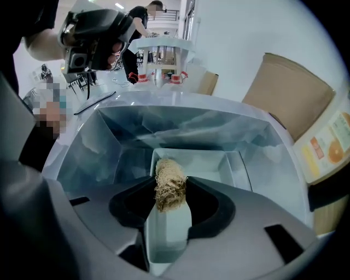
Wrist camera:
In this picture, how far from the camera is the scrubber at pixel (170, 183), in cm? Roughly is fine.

8 centimeters

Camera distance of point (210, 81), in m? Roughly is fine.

0.59 meters

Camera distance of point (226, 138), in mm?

164 millimeters

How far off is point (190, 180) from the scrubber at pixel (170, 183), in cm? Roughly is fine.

2 centimeters

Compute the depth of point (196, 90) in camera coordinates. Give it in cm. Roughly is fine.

81 centimeters

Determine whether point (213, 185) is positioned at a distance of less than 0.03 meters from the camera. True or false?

false

